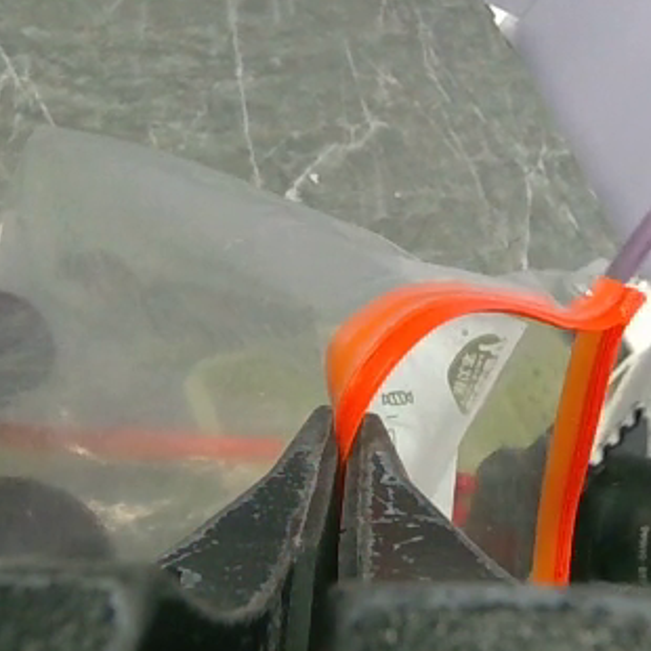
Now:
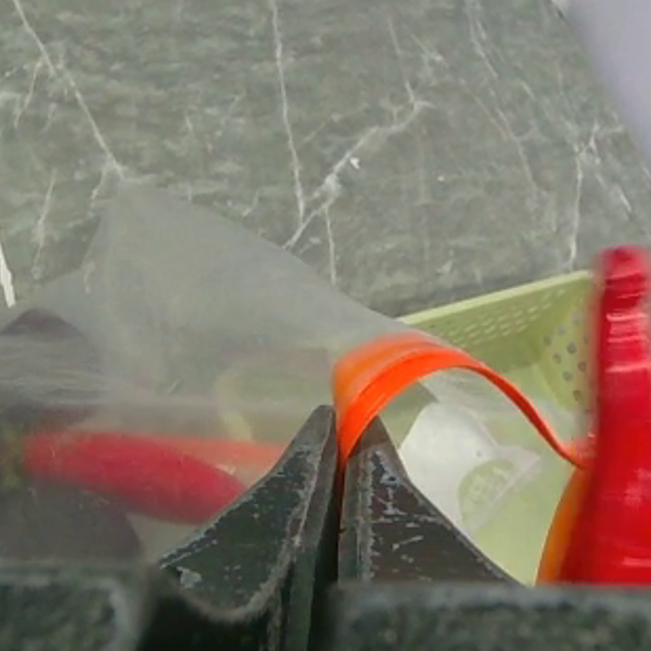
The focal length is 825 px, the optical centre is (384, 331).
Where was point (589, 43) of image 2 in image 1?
[535, 71]
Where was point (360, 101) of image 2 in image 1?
[318, 120]
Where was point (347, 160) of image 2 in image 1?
[307, 175]
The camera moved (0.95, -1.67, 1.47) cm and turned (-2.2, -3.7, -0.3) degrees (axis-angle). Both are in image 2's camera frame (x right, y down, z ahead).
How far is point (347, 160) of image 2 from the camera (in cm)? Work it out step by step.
In image 1: (307, 175)
Lens distortion: small
With the camera's turn undone = (307, 175) rotated by (2.2, 3.7, 0.3) degrees = (361, 142)
Parallax in y = 142 - 160 = -18 px
Pixels from centre = 142 - 331 = -189 px
Depth = (focal length × move down - pixels from centre × move ahead) / parallax = (825 × (-1.67) - (-189) × 1.47) / (-18) = (-1377.75 - (-277.83)) / (-18) = -1099.92 / (-18) = 61.1 cm
